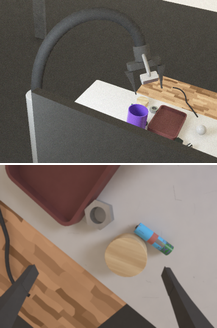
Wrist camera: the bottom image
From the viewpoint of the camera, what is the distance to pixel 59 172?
172 mm

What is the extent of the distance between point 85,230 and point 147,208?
0.089 m

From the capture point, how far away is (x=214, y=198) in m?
0.142

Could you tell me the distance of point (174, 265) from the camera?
17.5cm

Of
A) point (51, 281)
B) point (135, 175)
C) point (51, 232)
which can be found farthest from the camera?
point (51, 281)

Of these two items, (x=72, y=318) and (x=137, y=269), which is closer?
(x=137, y=269)

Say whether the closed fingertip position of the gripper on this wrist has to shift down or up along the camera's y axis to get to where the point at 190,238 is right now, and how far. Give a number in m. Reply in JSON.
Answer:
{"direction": "up", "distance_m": 0.030}

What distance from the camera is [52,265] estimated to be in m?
0.231

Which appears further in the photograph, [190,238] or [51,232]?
[51,232]

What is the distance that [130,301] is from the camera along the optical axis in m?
0.211

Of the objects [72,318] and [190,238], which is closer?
[190,238]

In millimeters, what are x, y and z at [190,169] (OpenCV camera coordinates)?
(87, -80, 139)

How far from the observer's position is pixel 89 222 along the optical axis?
16.8 centimetres

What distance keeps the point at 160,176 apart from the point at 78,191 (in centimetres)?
10.0

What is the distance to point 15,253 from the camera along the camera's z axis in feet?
0.803

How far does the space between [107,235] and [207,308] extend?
0.170 meters

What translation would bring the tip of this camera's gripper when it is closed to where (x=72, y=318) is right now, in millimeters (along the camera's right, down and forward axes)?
(-63, 120, 145)

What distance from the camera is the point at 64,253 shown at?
216 millimetres

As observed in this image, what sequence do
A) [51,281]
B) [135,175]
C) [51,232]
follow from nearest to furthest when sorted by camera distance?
[135,175] → [51,232] → [51,281]

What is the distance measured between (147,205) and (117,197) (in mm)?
38

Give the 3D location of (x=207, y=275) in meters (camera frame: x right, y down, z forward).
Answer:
(0.126, 0.038, 0.169)

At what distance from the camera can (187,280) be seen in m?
0.177

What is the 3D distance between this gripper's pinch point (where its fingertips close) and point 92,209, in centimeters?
8.5

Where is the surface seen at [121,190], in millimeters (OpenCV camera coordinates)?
(16, -69, 162)

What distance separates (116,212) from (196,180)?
0.302ft

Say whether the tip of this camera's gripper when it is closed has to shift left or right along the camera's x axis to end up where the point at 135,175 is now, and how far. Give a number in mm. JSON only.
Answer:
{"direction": "right", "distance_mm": 39}

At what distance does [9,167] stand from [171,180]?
0.201m
